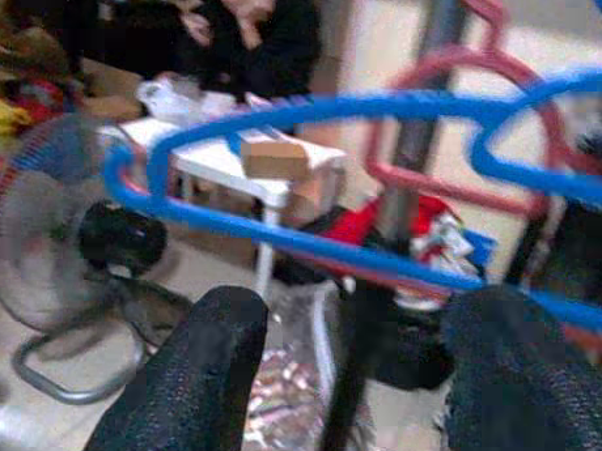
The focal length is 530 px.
The depth of the point at 162,360 is 0.070 m.
Measured from the camera, the farther of the point at 374,136 and the point at 68,220 is the point at 68,220.
From the lens, the fan near 66,226 is about 1.123 m away.
The straight-line distance between the fan near 66,226 and the point at 46,348 is 0.324 m.
